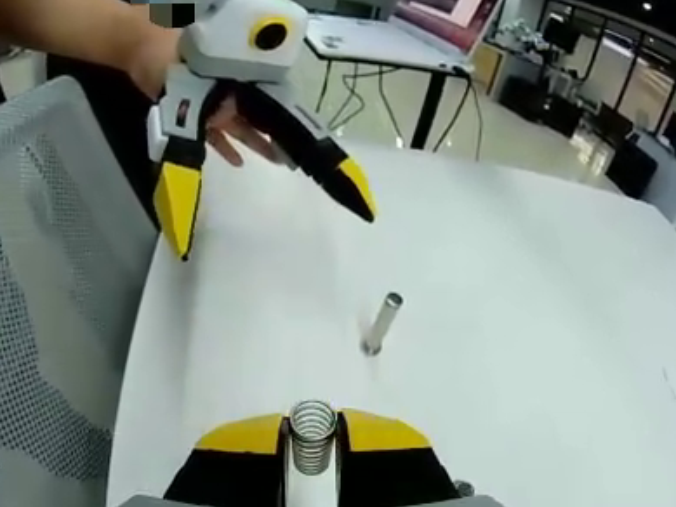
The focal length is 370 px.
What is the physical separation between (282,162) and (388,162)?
0.265 metres

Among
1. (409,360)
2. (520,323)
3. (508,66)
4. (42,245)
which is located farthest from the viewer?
(508,66)

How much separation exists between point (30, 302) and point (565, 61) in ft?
19.859

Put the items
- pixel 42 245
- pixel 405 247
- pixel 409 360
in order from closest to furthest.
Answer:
pixel 42 245
pixel 409 360
pixel 405 247

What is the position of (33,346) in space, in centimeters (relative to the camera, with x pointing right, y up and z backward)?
(-18.4, -5.8, -16.3)

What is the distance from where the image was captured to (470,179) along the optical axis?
0.539m

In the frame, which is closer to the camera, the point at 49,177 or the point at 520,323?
the point at 49,177

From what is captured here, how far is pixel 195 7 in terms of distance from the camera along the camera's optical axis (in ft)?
0.597

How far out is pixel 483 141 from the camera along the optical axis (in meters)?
3.060

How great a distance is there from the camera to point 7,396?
0.437ft

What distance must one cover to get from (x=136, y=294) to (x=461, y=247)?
1.094ft

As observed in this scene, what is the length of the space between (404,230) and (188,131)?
0.885 ft

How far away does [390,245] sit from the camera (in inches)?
14.67

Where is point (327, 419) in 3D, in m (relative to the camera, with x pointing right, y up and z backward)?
(-0.003, -0.056, -0.116)

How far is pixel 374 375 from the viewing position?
0.256 metres

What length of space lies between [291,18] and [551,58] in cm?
544.3

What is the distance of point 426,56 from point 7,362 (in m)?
0.617

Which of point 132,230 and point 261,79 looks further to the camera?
point 132,230

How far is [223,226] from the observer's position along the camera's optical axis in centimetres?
34.4

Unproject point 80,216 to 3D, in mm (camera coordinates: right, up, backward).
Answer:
(-189, 28, -223)

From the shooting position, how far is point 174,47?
213mm

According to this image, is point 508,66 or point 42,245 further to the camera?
point 508,66

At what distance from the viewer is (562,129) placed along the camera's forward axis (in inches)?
172.31
